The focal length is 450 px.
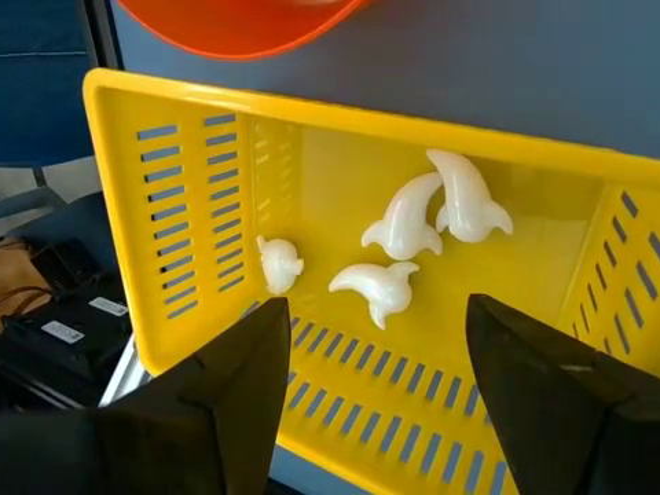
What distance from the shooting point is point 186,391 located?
62 millimetres

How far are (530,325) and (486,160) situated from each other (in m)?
0.062

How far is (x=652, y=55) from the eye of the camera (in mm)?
105

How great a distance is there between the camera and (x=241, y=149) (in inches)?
6.67

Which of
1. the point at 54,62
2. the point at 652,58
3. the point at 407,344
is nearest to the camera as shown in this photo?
the point at 652,58

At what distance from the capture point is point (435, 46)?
0.128 metres

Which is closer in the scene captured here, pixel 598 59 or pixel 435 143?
pixel 435 143

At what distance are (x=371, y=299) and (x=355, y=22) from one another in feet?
0.299

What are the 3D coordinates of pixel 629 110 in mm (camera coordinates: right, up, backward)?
(76, 35, -112)

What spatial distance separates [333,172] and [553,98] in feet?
0.243

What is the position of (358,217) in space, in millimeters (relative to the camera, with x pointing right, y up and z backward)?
(10, 11, -165)

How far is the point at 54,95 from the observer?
1.544ft

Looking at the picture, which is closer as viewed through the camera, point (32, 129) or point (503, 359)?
point (503, 359)

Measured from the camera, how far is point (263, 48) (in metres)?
0.108

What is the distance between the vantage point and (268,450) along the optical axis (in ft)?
0.277

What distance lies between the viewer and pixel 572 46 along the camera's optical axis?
11.2 centimetres

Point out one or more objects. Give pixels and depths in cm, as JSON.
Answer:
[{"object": "yellow tray", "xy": [175, 206], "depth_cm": 15.8}]

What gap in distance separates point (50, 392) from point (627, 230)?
0.398 m
